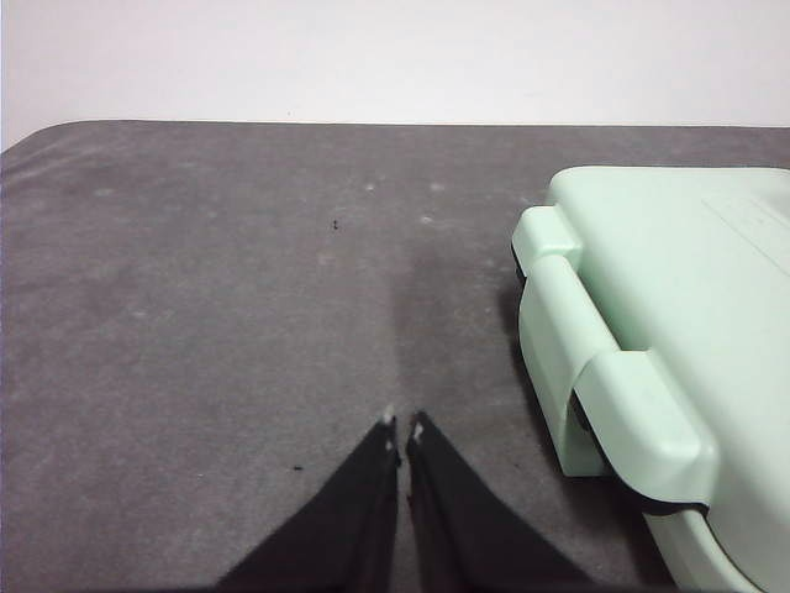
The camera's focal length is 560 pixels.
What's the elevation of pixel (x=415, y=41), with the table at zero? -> 3.6 inches
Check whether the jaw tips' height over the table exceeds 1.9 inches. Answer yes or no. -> Yes
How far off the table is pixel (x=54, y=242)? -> 0.0 inches
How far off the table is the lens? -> 8.2 inches
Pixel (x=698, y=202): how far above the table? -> 3.5 inches
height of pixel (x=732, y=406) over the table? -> 3.5 inches
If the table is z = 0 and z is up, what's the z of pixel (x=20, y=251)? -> 0.0 inches
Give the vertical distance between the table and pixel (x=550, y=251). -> 3.0 inches
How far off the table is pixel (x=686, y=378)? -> 3.4 inches
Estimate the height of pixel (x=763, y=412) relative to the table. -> 3.5 inches
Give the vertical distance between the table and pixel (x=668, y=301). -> 3.5 inches
